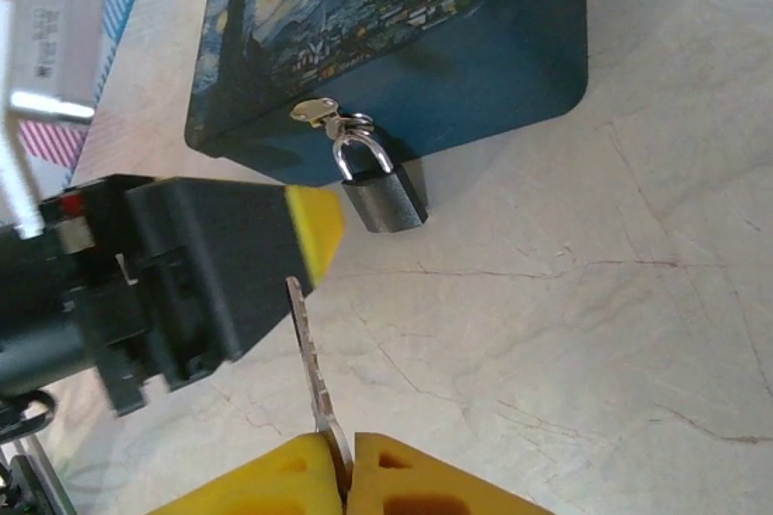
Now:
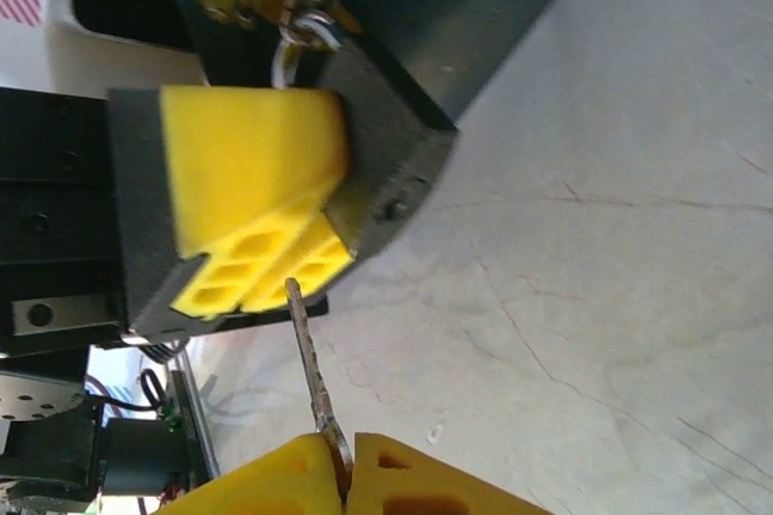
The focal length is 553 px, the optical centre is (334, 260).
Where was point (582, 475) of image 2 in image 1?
[444, 449]
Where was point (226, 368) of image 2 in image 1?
[96, 441]
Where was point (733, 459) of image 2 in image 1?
[526, 416]
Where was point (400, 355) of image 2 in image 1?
[297, 395]
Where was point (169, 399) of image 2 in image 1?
[14, 485]
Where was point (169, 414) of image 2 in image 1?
[18, 500]
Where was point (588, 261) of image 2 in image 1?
[436, 311]
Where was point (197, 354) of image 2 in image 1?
[52, 434]
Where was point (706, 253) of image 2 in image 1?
[502, 301]
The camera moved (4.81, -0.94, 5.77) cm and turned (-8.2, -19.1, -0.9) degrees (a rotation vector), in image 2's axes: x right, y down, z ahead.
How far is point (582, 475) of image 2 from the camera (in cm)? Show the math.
In image 1: (444, 449)
Lens distortion: small
Corrected for the turn = (444, 449) rotated by (8.2, 19.1, 0.9) degrees = (646, 386)
Shift in y = 386 - 475 = -89 px
Pixels from centre = 386 - 260 = 126 px
Depth = (focal length * move down - pixels from centre * move ahead) / shift = (553 * (-0.94) - 126 * 5.77) / (-89) = (-519.82 - 727.02) / (-89) = -1246.84 / (-89) = 14.0 cm
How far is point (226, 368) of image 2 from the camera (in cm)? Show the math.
In image 1: (96, 441)
Lens distortion: small
Corrected for the turn = (96, 441) rotated by (8.2, 19.1, 0.9) degrees = (296, 344)
Shift in x = 296 - 226 = 70 px
Pixels from centre = 296 - 334 = -38 px
Depth = (focal length * move right - pixels from centre * move ahead) / shift = (553 * 4.81 - (-38) * 5.77) / 70 = (2659.93 - (-219.26)) / 70 = 2879.19 / 70 = 41.1 cm
